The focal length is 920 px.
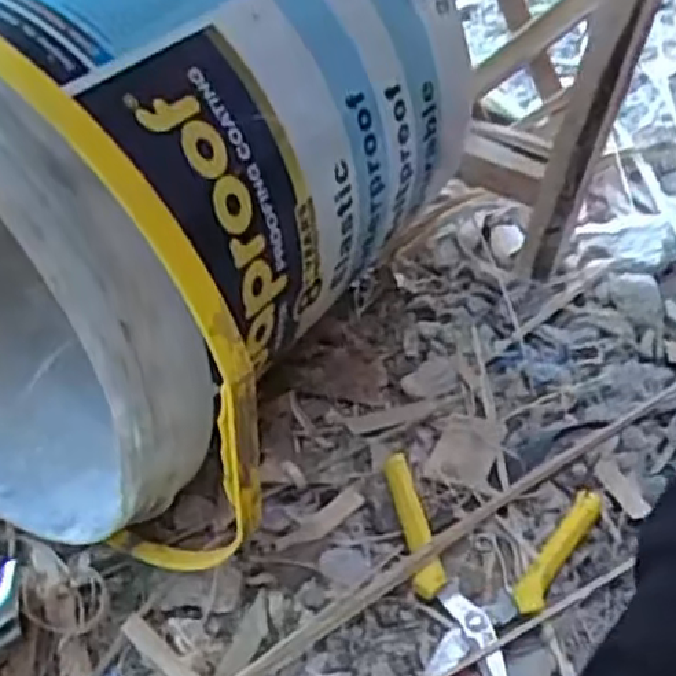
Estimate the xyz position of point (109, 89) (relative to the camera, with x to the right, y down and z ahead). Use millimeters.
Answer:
(-103, -109, 419)

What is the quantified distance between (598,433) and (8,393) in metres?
0.408

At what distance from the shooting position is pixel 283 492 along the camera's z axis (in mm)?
594

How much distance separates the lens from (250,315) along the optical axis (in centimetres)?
48.1

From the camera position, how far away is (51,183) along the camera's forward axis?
1.229 ft

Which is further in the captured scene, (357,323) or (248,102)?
(357,323)

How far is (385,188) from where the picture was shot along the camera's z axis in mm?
573

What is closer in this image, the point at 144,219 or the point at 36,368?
the point at 144,219

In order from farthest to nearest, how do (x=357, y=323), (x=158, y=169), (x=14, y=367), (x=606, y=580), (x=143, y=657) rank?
(x=357, y=323) → (x=14, y=367) → (x=606, y=580) → (x=143, y=657) → (x=158, y=169)

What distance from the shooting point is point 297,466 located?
0.589 metres

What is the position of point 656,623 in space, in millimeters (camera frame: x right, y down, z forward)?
(92, 83, 264)

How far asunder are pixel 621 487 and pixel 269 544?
0.236 meters

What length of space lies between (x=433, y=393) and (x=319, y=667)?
0.228 meters

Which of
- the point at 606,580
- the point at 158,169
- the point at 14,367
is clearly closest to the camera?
the point at 158,169

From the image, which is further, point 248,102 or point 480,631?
point 480,631

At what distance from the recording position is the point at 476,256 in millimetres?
780

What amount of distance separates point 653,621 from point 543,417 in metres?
0.388

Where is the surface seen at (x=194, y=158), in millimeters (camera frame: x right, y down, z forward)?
(-68, -84, 444)

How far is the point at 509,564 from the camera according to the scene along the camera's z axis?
57.0 cm

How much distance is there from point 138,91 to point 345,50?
0.145m

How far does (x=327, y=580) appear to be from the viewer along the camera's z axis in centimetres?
55.1

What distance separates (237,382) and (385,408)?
29.5 cm

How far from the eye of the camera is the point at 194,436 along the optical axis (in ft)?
1.510
